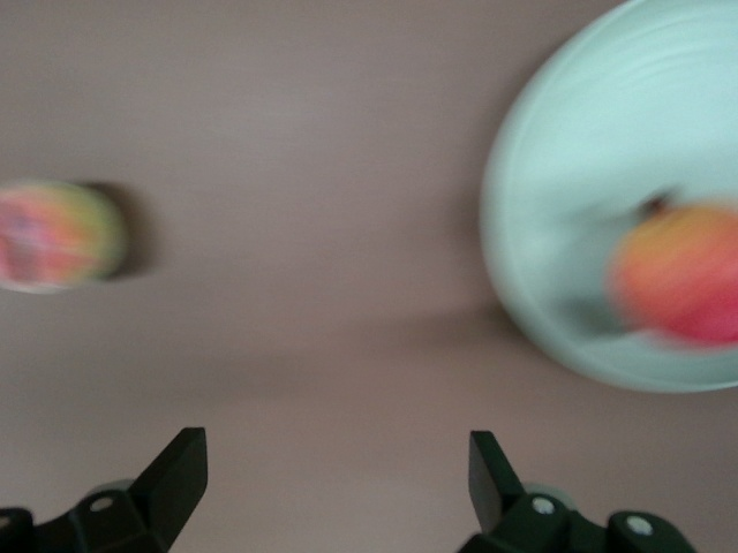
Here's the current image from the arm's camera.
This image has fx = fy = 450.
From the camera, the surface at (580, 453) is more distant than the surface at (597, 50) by 8.0 cm.
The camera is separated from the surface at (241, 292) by 33.2 cm.
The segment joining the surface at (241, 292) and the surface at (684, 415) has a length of 32.2 cm.
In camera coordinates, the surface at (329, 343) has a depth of 33.1 cm.
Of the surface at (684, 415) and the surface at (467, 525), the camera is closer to the surface at (684, 415).
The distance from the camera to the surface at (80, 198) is 29.3 cm.
